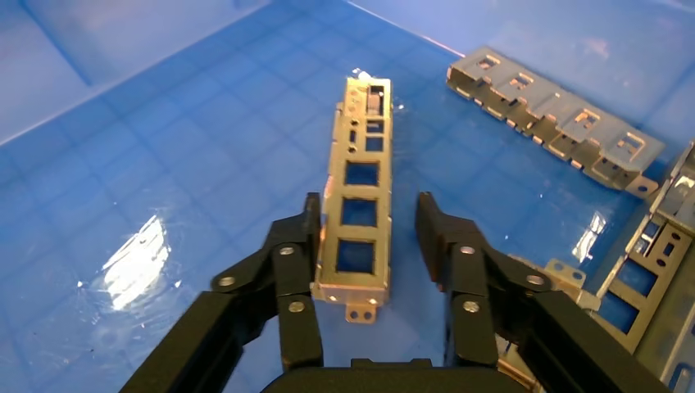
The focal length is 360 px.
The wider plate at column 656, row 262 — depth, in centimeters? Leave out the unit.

15.6

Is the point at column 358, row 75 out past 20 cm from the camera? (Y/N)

Y

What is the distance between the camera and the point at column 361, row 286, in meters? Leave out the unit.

0.142

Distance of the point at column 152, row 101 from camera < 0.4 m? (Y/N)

Y

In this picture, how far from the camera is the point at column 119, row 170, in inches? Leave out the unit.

8.2

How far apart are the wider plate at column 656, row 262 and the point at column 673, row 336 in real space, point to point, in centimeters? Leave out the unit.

3.4

